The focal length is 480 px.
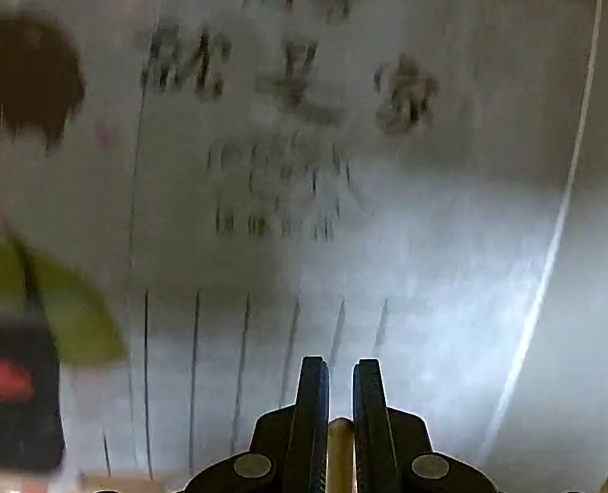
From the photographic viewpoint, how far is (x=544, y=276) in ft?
1.512

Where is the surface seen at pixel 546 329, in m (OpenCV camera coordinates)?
(0.255, 0.088, 0.456)

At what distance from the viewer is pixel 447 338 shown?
17.75 inches

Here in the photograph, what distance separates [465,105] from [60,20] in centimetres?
32.5

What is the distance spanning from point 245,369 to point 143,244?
0.457ft

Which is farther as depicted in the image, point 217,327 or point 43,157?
point 217,327

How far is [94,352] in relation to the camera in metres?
0.359

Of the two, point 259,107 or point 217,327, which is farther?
point 217,327

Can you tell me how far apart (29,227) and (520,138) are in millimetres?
420

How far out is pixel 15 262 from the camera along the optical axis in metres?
0.320

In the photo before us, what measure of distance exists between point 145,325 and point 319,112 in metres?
0.213

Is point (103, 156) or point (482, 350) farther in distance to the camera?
point (482, 350)

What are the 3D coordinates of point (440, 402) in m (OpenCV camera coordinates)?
(0.143, 0.166, 0.477)

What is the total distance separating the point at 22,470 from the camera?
0.374 m

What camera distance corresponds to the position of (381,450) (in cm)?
8.8

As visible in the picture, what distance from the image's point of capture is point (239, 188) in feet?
1.150

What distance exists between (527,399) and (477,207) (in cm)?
23.4

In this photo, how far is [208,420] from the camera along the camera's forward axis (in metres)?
0.408

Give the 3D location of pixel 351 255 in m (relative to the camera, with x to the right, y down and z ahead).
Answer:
(0.039, 0.007, 0.392)

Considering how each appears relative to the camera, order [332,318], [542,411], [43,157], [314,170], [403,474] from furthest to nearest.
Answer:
[542,411] > [332,318] > [314,170] > [43,157] > [403,474]

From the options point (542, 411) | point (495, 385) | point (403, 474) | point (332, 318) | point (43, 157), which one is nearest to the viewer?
point (403, 474)

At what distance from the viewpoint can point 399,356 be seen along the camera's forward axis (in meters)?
0.441

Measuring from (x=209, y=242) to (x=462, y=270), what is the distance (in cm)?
23.2
